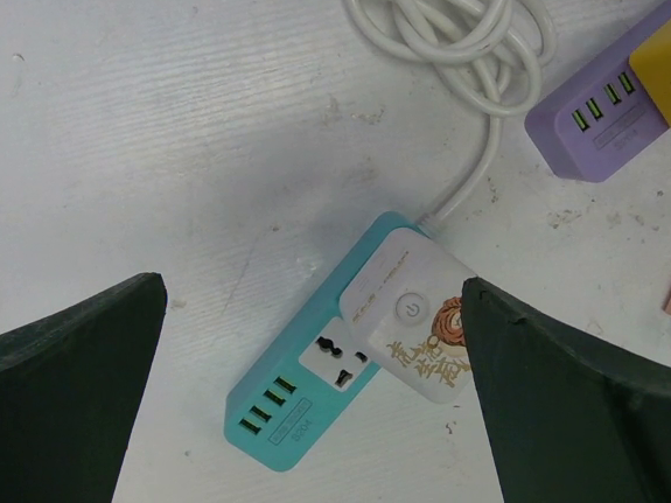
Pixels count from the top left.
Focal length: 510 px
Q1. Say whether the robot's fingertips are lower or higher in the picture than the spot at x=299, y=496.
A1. higher

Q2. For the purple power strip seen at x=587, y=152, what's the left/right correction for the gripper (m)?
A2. right by 0.144 meters

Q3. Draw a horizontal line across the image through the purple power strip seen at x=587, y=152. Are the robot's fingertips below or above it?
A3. below

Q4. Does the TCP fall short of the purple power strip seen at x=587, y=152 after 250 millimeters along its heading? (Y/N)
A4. N

